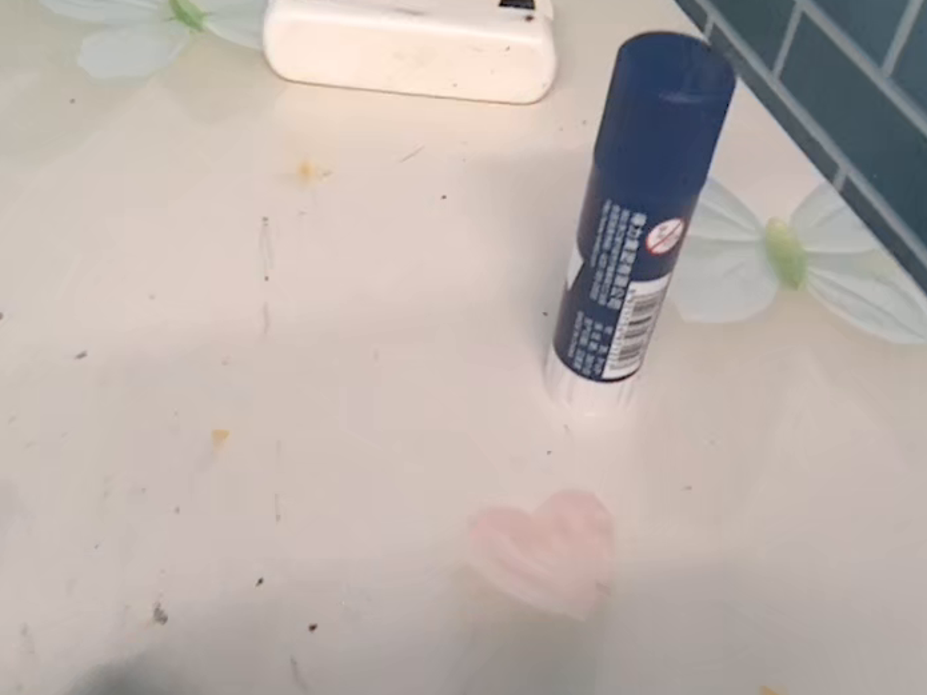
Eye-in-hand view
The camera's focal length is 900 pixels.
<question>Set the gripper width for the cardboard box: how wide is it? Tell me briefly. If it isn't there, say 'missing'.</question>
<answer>missing</answer>
<question>Give a pixel on the blue glue stick, and its distance along the optical axis in inches. If it isn't there, say 'missing'.</question>
<answer>[640, 195], 7.8 inches</answer>
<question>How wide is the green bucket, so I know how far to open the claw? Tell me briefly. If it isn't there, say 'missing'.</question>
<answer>missing</answer>
